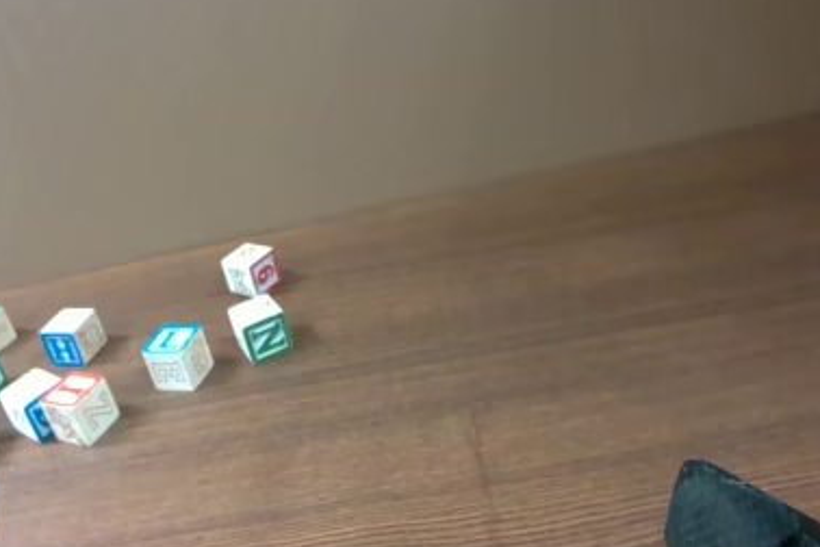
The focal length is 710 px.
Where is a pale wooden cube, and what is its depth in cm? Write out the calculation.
Location: (79, 402)
Edges: (55, 431), (106, 385)
Size in pixels = sqrt((106 - 55)**2 + (431 - 385)**2) = 69 px
Real size ~ 4.1 cm
Depth = focal length * real size / size in pixels = 710 * 4.1 / 69 = 42.2 cm
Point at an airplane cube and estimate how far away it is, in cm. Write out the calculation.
Location: (72, 333)
Edges: (49, 360), (97, 312)
Size in pixels = sqrt((97 - 49)**2 + (360 - 312)**2) = 68 px
Real size ~ 4.6 cm
Depth = focal length * real size / size in pixels = 710 * 4.6 / 68 = 48.0 cm
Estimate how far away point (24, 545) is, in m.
0.35
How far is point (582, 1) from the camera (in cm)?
57.7
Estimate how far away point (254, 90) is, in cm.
59.7
